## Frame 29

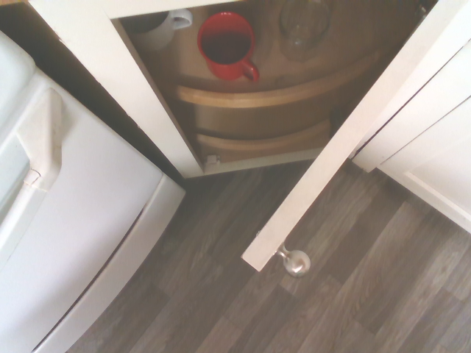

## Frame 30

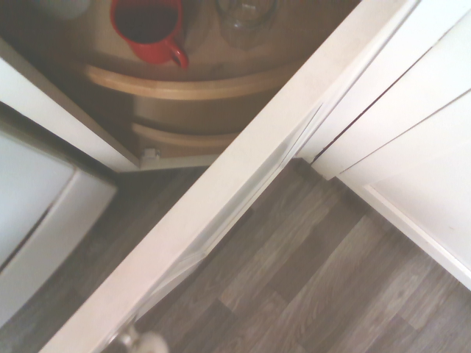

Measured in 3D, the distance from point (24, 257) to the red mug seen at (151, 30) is 42.5 cm.
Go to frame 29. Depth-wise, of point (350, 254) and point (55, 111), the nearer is point (55, 111).
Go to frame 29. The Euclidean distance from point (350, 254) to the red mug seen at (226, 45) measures 64.3 cm.
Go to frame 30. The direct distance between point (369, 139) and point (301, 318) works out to 48.3 cm.
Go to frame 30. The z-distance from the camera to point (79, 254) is 101.3 cm.
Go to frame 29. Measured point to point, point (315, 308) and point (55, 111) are 86.2 cm apart.
